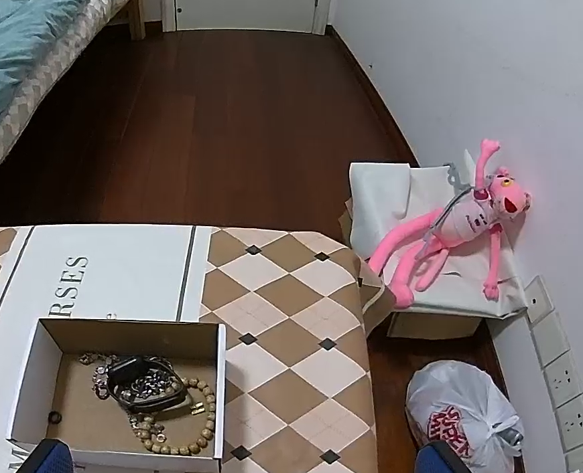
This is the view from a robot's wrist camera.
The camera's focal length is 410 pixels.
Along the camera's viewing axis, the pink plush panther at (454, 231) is eight hundred seventy-four millimetres out.
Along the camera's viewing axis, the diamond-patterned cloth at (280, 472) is three hundred twenty-nine millimetres out.
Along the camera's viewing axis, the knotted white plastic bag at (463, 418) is six hundred seventy-one millimetres out.
